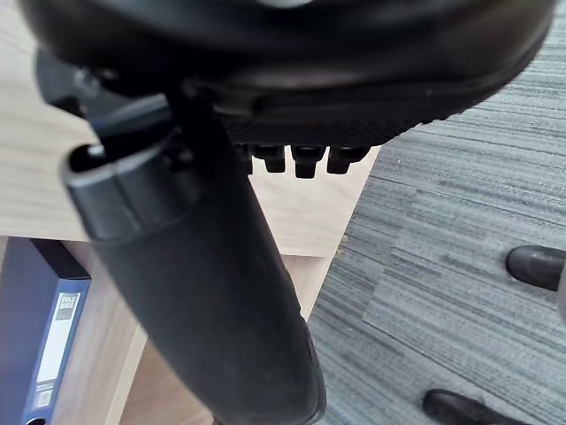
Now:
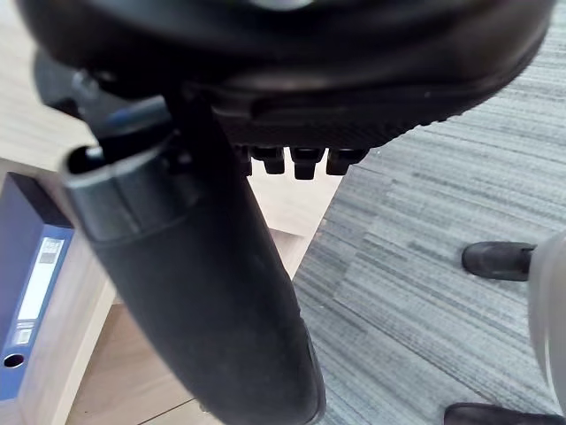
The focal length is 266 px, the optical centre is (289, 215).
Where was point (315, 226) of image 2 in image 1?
[336, 244]
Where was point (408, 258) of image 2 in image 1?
[442, 273]
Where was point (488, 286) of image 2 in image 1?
[533, 300]
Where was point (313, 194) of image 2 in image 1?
[332, 209]
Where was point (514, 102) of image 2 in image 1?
[543, 100]
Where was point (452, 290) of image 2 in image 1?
[494, 306]
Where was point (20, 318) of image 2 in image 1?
[39, 380]
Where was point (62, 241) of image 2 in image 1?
[78, 294]
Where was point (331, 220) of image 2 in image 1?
[352, 236]
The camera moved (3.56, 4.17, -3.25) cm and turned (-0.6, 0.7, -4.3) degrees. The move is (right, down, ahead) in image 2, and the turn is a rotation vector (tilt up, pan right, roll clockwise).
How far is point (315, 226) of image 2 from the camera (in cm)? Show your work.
Same point in image 1: (336, 244)
Lens distortion: small
Corrected for the turn = (336, 244) rotated by (0.6, -0.7, 4.3) degrees = (330, 244)
Disparity in y = 244 - 226 = 18 px
Pixels from centre = 244 - 215 = 29 px
Depth = (focal length * move down - pixels from centre * move ahead) / disparity = (266 * 4.17 - 29 * (-3.25)) / 18 = (1109.22 - (-94.25)) / 18 = 1203.47 / 18 = 66.9 cm
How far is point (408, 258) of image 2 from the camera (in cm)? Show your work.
Same point in image 1: (442, 273)
Lens distortion: small
Corrected for the turn = (442, 273) rotated by (0.6, -0.7, 4.3) degrees = (433, 281)
Disparity in x = 433 - 408 = 25 px
Pixels from centre = 433 - 289 = 144 px
Depth = (focal length * move right - pixels from centre * move ahead) / disparity = (266 * 3.56 - 144 * (-3.25)) / 25 = (946.96 - (-468)) / 25 = 1414.96 / 25 = 56.6 cm
